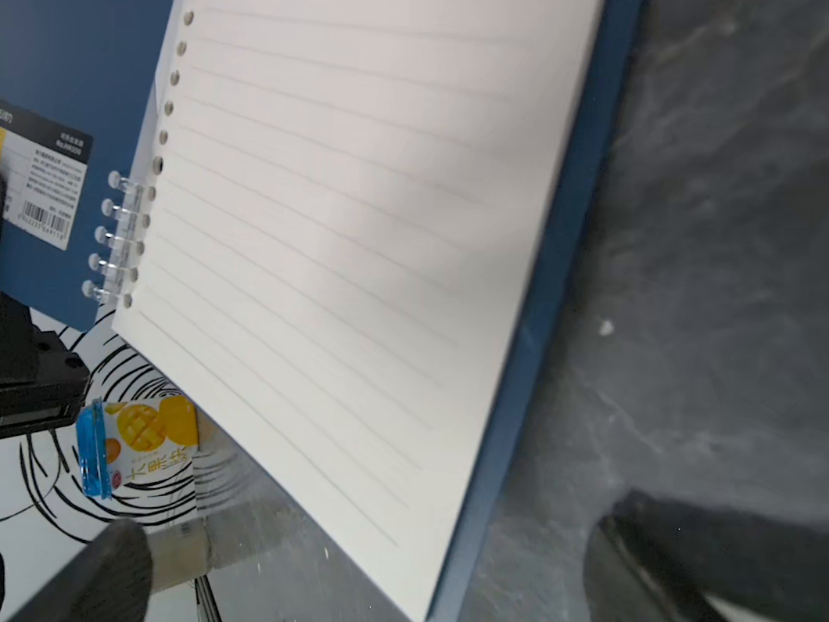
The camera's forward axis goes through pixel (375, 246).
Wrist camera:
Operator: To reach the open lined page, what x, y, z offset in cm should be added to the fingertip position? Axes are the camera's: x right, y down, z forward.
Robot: [-0.1, -7.3, 3.0]
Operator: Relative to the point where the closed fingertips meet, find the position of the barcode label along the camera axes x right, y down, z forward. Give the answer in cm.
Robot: [-12.1, -7.7, 10.3]
